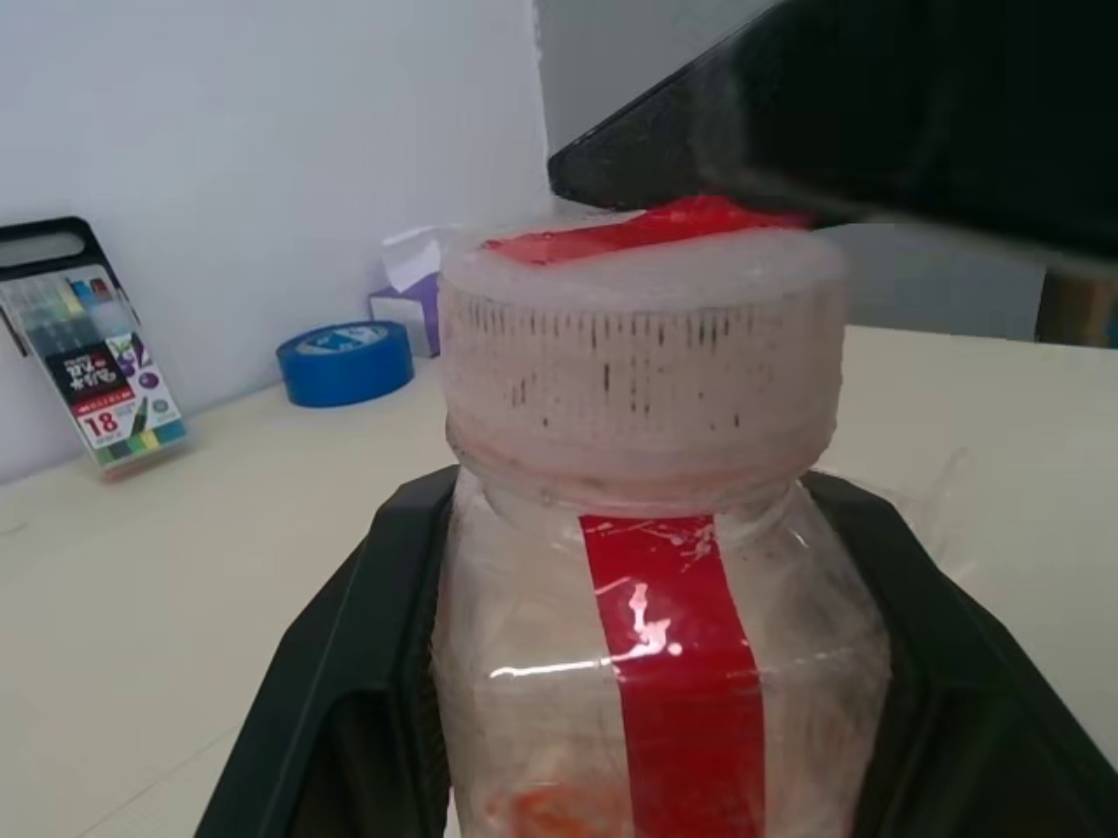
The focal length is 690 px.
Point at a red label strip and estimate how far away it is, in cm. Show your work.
Location: (682, 653)
Edges: (619, 686), (755, 662)
Span in pixels = √((755 − 619)² + (686 − 662)²) = 138 px
True span ≈ 1.1 cm
Depth = focal length × true span ÷ span in pixels = 690 × 1.1 ÷ 138 = 5.5 cm
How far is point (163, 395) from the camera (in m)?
0.515
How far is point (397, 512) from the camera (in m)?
0.075
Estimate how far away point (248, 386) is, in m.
0.645
